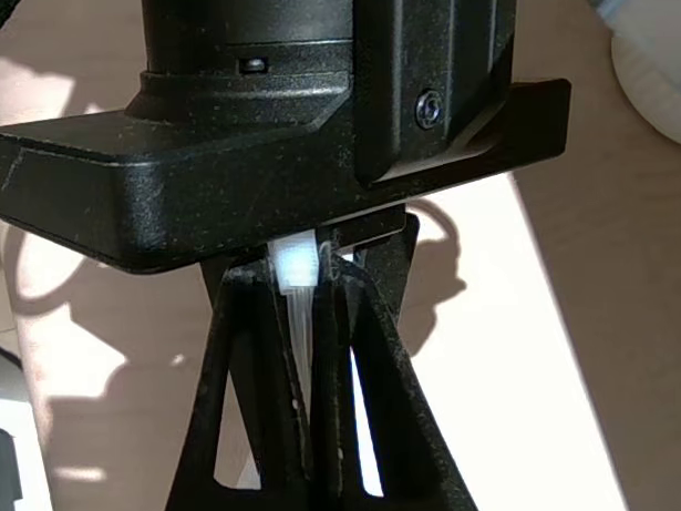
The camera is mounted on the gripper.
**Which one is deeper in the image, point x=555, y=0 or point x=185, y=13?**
The farther one is point x=555, y=0.

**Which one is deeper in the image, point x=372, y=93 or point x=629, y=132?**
The farther one is point x=629, y=132.

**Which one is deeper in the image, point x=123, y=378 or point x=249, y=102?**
The farther one is point x=123, y=378.

